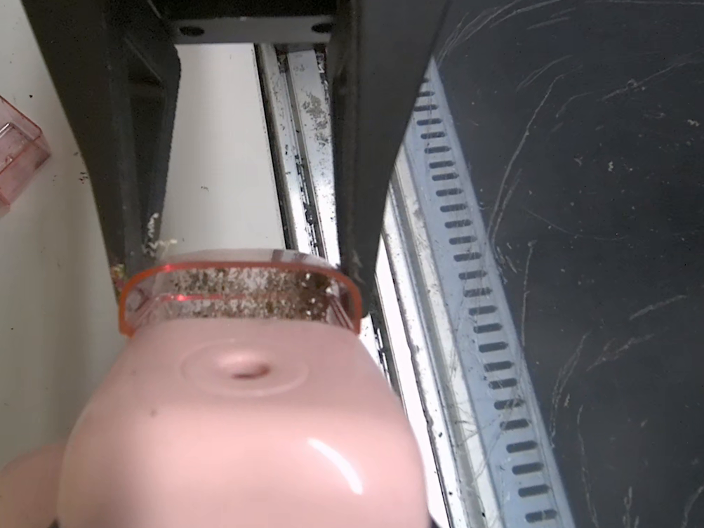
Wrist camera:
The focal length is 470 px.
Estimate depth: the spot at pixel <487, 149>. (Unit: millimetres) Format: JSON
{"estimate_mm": 362}
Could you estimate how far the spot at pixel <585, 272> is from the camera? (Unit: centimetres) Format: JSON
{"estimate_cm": 34.9}
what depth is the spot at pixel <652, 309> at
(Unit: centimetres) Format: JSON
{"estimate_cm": 35.0}
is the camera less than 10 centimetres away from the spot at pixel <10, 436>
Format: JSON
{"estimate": false}
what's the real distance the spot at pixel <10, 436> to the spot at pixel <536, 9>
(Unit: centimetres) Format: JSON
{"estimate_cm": 47.4}
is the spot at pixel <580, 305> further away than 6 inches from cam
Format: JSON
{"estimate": true}
